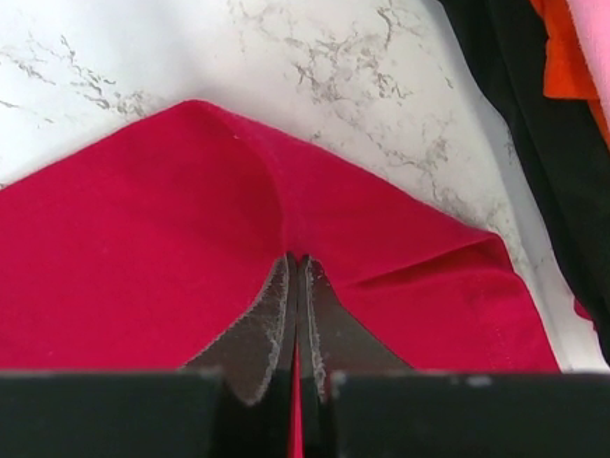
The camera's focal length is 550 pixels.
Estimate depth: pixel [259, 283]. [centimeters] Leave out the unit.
19.4
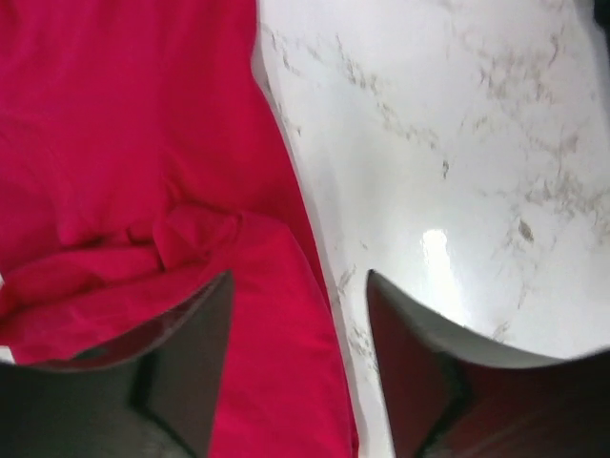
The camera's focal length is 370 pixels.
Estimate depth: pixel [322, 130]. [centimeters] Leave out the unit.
21.6
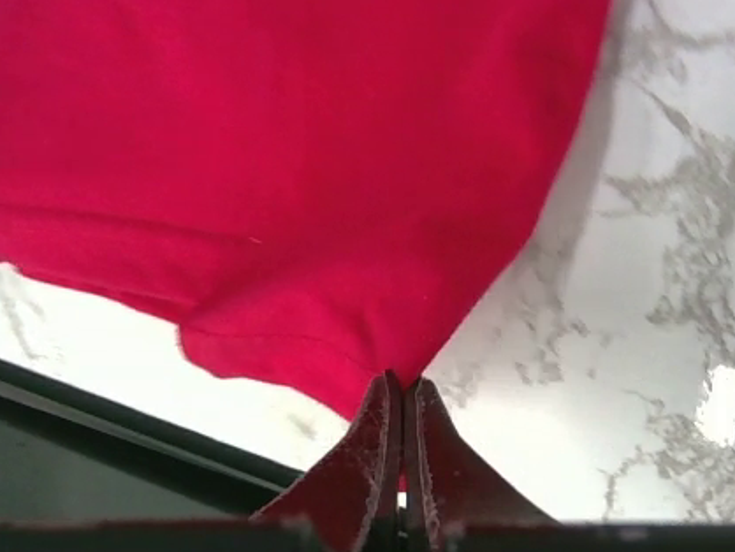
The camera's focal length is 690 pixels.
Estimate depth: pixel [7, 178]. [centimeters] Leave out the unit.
22.3
